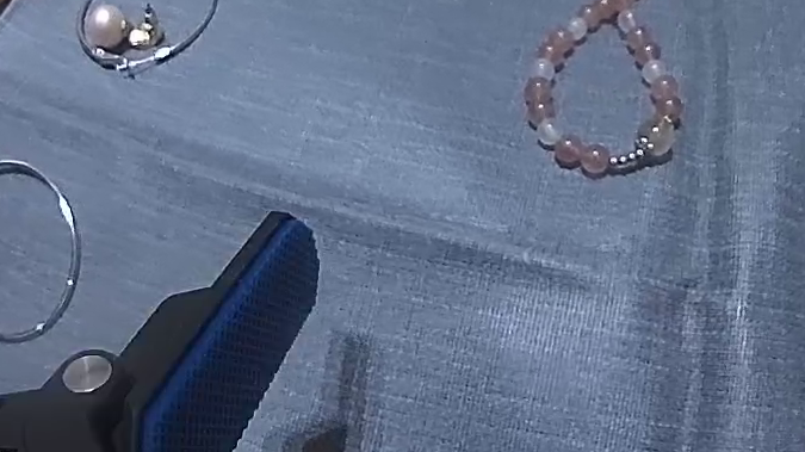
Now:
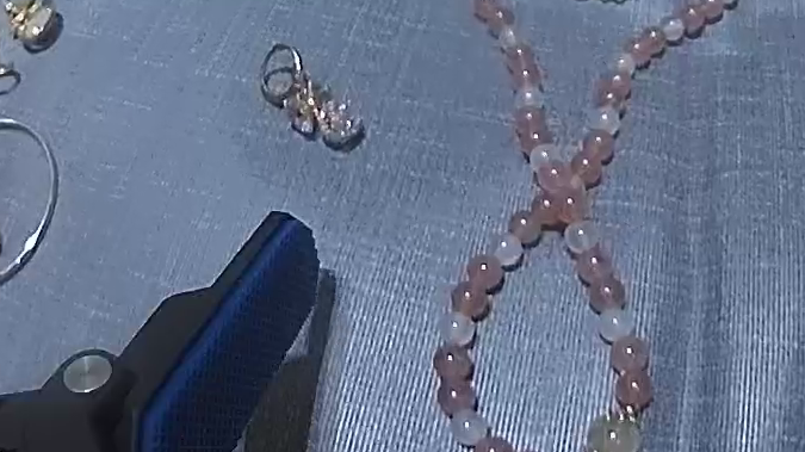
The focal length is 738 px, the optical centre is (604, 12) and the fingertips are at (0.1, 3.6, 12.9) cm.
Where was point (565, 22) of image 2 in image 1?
out of view
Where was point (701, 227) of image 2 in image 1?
[712, 29]
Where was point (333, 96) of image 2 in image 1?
out of view
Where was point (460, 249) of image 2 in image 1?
[543, 28]
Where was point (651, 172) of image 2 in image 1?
out of view
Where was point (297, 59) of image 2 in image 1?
out of view
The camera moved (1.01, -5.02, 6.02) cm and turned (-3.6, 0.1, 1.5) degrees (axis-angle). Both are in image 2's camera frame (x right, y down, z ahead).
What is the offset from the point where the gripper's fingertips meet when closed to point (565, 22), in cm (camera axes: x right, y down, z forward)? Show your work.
Match in image 1: out of view, so can't triangulate
Depth ≈ 16.8 cm
Right of the camera = (x - centre x) × depth / focal length = (565 - 604) × 16.8 / 738 = -0.9 cm
Down from the camera = (y - centre y) × depth / focal length = (22 - 12) × 16.8 / 738 = 0.2 cm
From the fingertips = (right, down, depth) - fingertips = (-0.9, 0.2, 16.8) - (0.1, 3.6, 12.9) = (-1.0, -3.4, 3.9) cm
If I closed now, would that point be between the fingertips? no
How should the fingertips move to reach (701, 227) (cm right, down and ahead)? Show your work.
Match in image 1: (712, 29)
Lens distortion: small
Without the rotation = (712, 29) rotated by (3.6, -0.1, -1.5) degrees = (711, -20)
Disparity in y = -20 - 227 = -247 px
Pixels from centre = -20 - 12 = -32 px
Depth = (focal length × move down - pixels from centre × move ahead) / disparity = (738 × (-5.02) - (-32) × 6.02) / (-247) = (-3704.76 - (-192.64)) / (-247) = -3512.12 / (-247) = 14.2 cm
Right of the camera ≈ 1.9 cm
Down from the camera ≈ 4.3 cm
From the fingertips = (right, down, depth) - fingertips = (1.9, 4.3, 14.2) - (0.1, 3.6, 12.9) = (1.8, 0.7, 1.3) cm
If I closed now, would that point be between the fingertips? maybe
